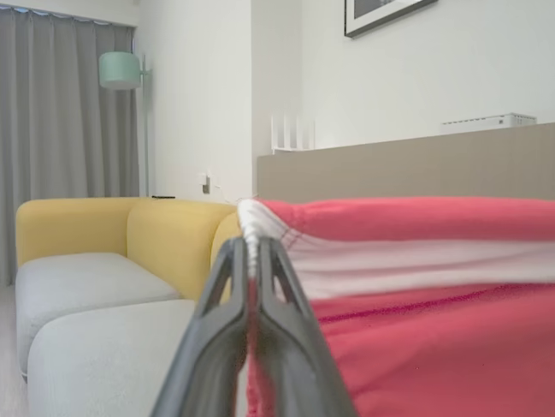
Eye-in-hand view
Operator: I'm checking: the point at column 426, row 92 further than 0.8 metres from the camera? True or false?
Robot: true
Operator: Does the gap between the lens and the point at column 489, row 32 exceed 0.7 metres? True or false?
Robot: true
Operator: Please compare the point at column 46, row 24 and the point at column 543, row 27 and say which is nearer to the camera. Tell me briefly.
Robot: Looks like the point at column 543, row 27.
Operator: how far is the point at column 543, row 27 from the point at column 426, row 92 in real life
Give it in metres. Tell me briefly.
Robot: Roughly 0.37 metres in a straight line.
